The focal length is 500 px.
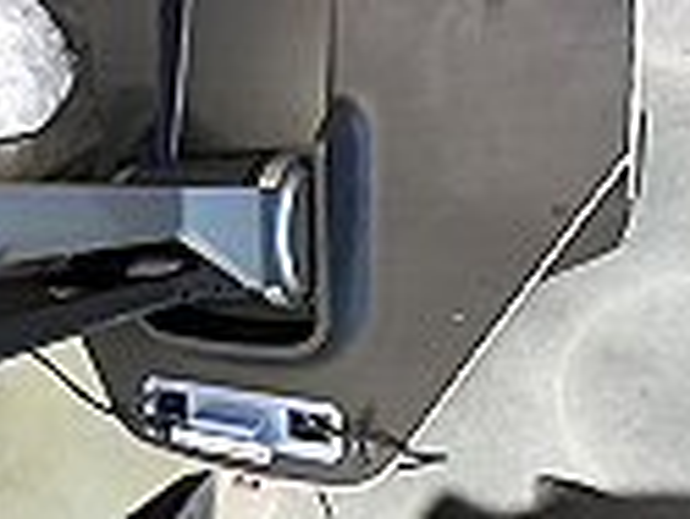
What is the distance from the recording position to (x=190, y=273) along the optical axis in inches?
12.37

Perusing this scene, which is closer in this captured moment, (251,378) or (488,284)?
(488,284)

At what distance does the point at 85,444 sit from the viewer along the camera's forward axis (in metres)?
1.066

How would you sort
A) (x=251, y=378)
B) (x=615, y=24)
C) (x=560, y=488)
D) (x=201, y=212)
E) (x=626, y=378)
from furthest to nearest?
(x=626, y=378) > (x=251, y=378) > (x=615, y=24) > (x=201, y=212) > (x=560, y=488)

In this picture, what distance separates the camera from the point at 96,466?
3.493 ft

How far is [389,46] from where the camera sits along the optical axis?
1.344 ft

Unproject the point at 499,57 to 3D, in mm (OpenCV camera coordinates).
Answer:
(116, -153, 387)

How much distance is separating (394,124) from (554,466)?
55.1 cm

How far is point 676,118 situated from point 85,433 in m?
1.190

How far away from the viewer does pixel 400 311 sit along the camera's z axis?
412mm

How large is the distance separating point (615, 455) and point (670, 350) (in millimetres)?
158

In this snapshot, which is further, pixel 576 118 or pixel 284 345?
pixel 284 345

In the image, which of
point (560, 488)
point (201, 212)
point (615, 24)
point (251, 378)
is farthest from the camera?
point (251, 378)

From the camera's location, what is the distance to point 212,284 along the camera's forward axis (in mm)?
330

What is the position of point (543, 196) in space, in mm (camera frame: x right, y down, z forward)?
(146, -47, 380)

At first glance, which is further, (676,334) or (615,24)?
(676,334)

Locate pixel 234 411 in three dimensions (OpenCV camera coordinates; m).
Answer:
(-0.108, 0.148, 0.478)

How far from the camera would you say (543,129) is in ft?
1.246

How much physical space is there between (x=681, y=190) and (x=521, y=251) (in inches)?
14.09

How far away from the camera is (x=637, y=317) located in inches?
25.83

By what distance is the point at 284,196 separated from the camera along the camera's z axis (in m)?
0.366

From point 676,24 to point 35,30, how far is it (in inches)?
26.34

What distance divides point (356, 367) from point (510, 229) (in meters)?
0.168
